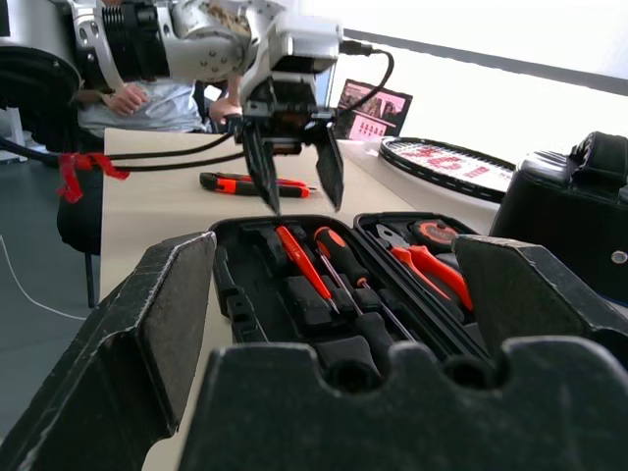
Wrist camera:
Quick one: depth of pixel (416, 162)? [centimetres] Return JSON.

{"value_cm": 65.3}

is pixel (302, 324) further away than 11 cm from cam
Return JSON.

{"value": true}

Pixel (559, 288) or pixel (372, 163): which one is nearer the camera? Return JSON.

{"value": "pixel (559, 288)"}

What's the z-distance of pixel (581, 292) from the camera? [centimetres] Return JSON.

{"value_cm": 6.4}

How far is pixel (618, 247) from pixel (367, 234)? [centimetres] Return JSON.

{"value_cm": 21.2}

